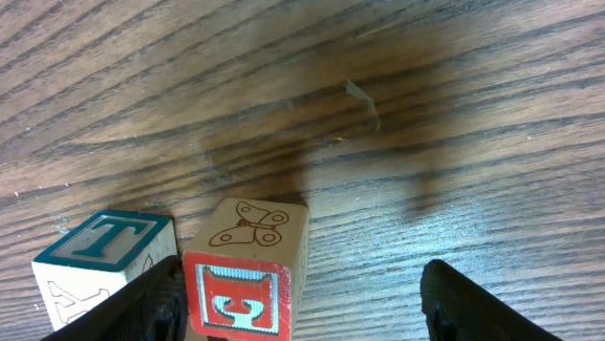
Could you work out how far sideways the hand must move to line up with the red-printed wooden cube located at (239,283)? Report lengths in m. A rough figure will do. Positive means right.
-0.02

